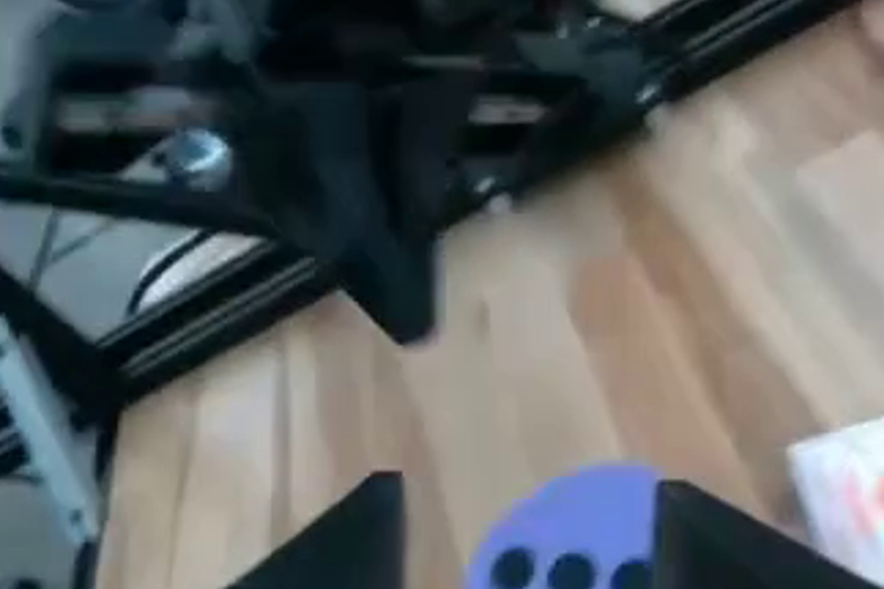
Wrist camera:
How much does the wrist need to advance for the fingertips to be even with the purple die seen at x=559, y=584, in cm? Roughly is fine.
Answer:
approximately 14 centimeters
What's the planar correction from the current tool axis to the purple die seen at x=559, y=584, in cm? Roughly is fine.
Answer:
2 centimeters right / 11 centimeters down
